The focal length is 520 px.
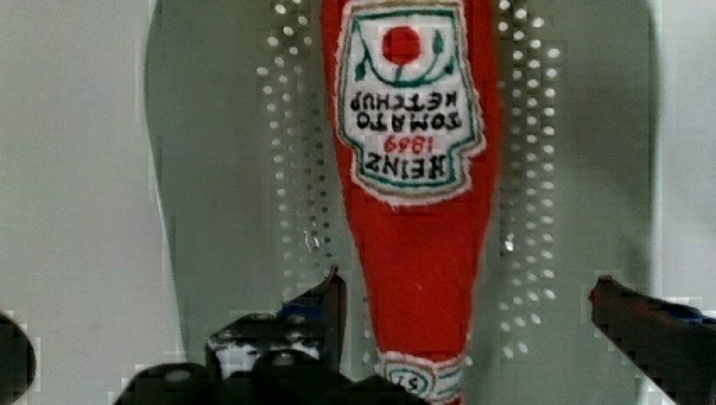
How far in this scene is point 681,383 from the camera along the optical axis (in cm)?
12.5

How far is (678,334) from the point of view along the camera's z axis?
0.126m

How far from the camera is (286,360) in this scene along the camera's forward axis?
0.101 m

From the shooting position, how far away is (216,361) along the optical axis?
0.113 metres

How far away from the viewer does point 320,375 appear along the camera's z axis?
98mm

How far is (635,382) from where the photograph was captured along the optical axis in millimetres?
217

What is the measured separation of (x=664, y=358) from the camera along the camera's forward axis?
132mm

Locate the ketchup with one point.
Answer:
[414, 210]

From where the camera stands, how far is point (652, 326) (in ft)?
0.450
